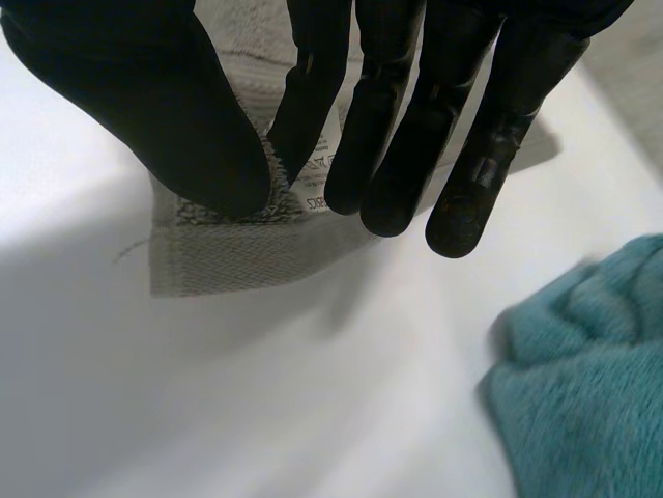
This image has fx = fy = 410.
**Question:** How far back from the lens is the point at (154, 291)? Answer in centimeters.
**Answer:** Approximately 15.5 cm.

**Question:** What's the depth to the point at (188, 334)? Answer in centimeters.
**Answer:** Approximately 15.3 cm.

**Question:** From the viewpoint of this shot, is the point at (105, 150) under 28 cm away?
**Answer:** Yes.

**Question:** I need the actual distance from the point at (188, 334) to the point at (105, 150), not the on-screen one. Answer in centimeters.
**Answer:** Approximately 8.4 cm.

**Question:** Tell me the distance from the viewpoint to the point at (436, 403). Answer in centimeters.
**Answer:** Approximately 19.4 cm.

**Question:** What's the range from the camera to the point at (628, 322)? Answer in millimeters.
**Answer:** Approximately 181 mm.

